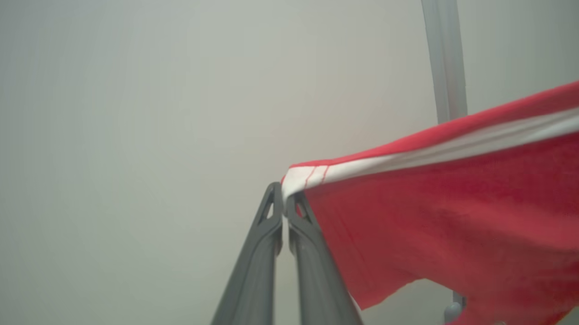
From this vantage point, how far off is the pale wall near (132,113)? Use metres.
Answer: 0.238 m
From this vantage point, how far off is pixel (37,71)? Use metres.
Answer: 0.209 m
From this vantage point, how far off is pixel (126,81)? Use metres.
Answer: 0.231 m
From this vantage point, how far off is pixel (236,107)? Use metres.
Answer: 0.262 m
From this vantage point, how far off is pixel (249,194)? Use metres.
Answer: 0.283 m
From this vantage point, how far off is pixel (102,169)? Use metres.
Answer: 0.240 m
